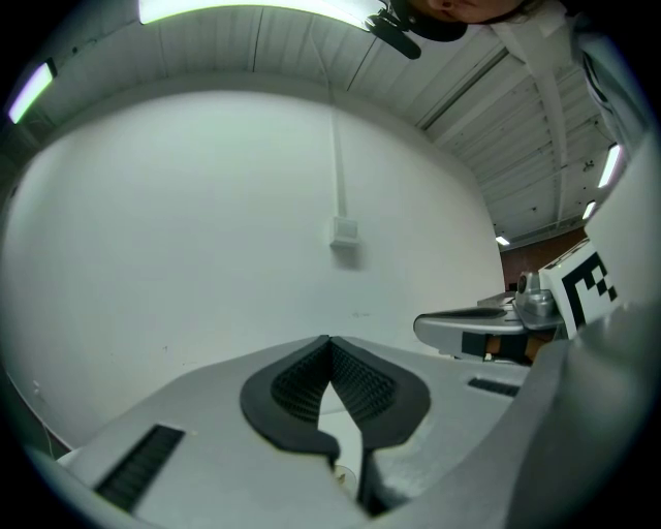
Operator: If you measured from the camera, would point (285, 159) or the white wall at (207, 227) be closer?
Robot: white wall at (207, 227)
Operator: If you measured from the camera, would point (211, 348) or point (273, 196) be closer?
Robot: point (211, 348)
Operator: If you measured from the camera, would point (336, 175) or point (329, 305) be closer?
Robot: point (329, 305)
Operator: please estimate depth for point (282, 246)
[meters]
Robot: 0.421
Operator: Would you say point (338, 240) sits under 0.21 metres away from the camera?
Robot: Nope
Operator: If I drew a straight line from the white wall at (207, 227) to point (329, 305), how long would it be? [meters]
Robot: 0.405
